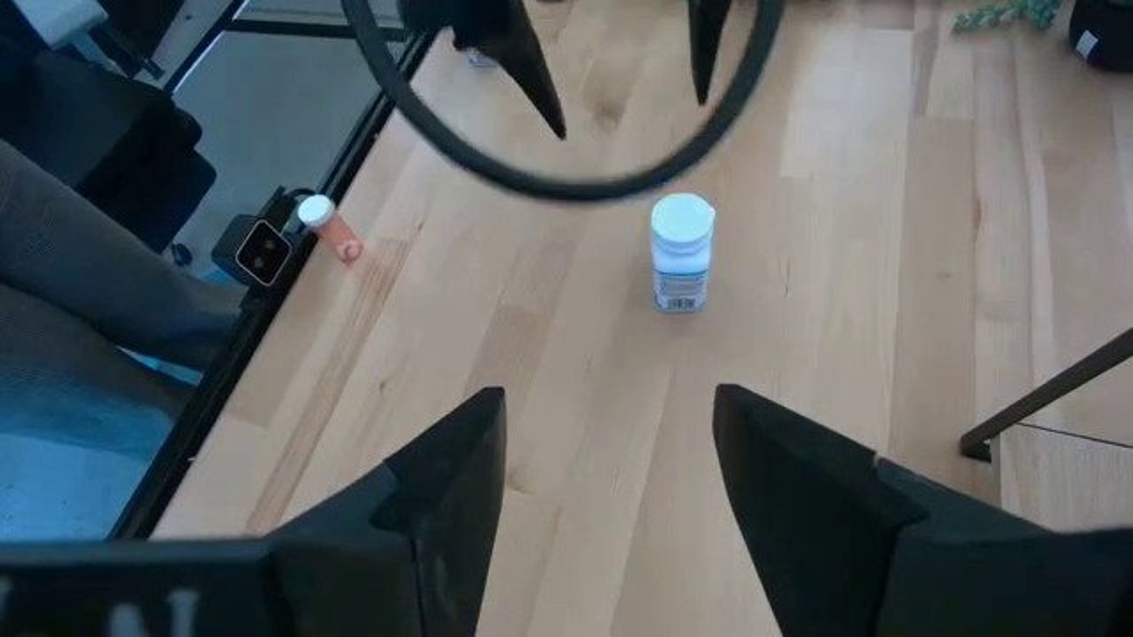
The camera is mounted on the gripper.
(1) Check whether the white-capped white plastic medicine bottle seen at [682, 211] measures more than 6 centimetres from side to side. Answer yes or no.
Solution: No.
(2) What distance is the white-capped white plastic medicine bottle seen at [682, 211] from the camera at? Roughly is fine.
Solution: Looking through the camera, the white-capped white plastic medicine bottle seen at [682, 211] is about 36 centimetres away.
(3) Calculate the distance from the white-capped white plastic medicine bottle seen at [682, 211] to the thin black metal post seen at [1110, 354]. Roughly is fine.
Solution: The distance from the white-capped white plastic medicine bottle seen at [682, 211] to the thin black metal post seen at [1110, 354] is 21 centimetres.
